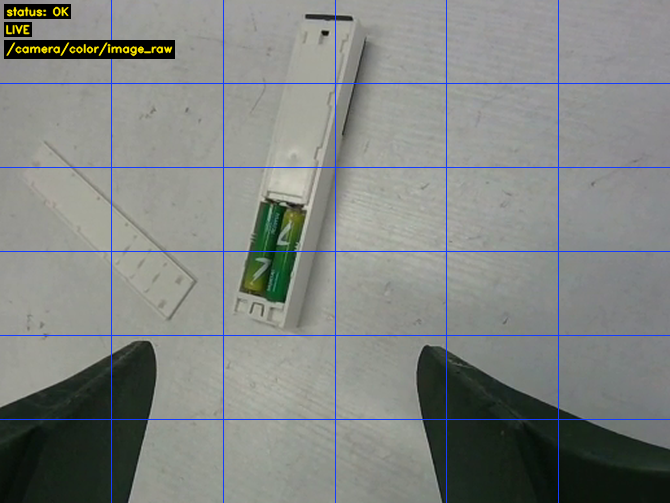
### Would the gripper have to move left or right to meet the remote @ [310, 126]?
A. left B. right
B. right

